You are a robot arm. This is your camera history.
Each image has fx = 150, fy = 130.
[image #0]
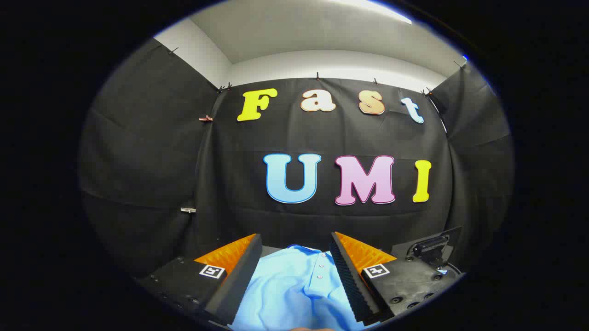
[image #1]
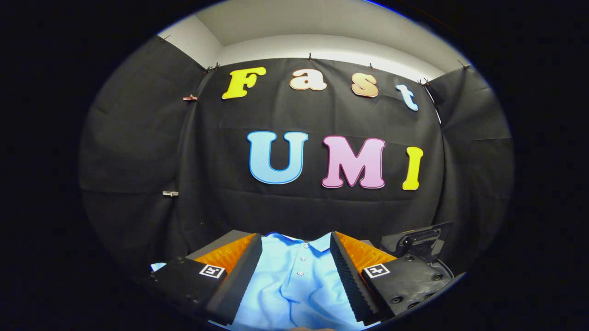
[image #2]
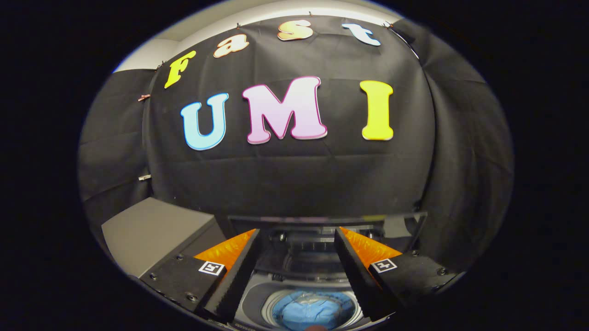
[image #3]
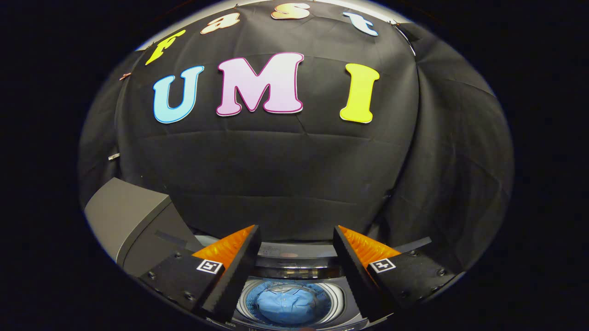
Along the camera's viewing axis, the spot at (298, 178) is 0.63 m out.
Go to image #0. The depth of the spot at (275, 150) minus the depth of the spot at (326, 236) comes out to 0.13 m.
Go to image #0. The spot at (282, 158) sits 0.86 m from the camera.
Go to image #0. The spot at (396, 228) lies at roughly 0.69 m from the camera.
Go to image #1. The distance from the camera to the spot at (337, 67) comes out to 0.80 m.
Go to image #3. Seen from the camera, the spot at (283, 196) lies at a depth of 0.66 m.
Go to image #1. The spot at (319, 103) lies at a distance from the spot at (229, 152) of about 0.62 m.
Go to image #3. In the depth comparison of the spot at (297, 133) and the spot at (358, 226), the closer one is the spot at (297, 133).
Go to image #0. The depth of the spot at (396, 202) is 0.73 m.
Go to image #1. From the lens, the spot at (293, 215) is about 0.77 m away.
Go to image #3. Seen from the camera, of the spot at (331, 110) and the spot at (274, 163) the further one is the spot at (274, 163).
